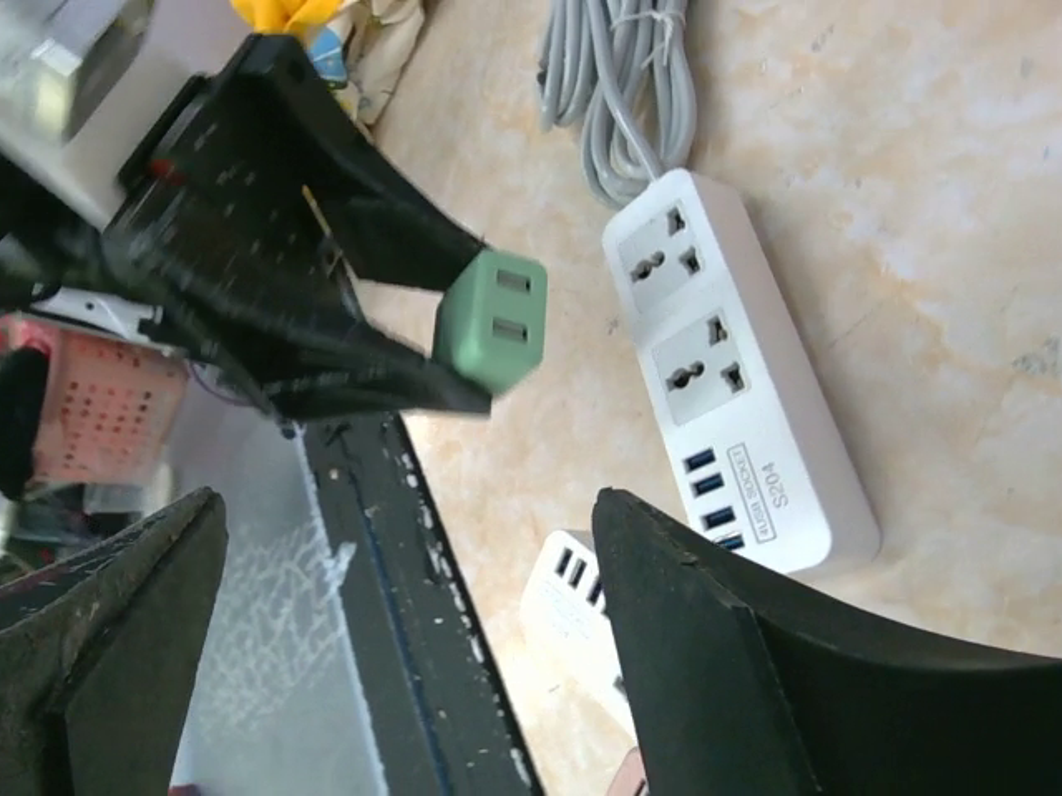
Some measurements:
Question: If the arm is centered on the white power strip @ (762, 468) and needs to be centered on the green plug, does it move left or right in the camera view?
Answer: left

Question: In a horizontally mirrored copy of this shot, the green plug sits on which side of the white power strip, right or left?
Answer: right

